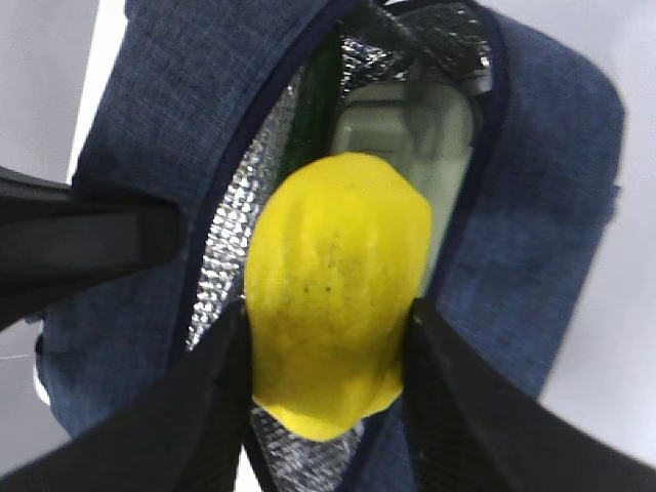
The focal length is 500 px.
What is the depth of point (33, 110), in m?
0.59
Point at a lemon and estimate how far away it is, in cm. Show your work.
Pixel: (334, 286)
Opposite edges: (244, 278), (408, 311)
Apparent size = √((408 - 244)² + (311 - 278)²) = 167 px
Real size ≈ 3.7 cm
Distance from the camera = focal length × real size / apparent size = 500 × 3.7 / 167 = 11.1 cm
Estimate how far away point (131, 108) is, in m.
0.17
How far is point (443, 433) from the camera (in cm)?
8.4
